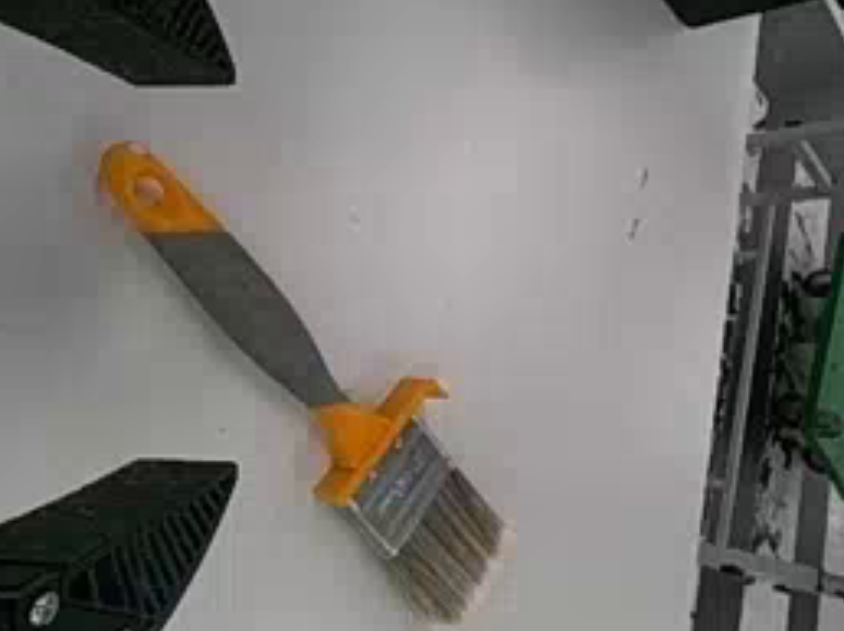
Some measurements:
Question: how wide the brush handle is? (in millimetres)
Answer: 21 millimetres

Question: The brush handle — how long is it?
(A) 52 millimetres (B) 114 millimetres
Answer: (B)

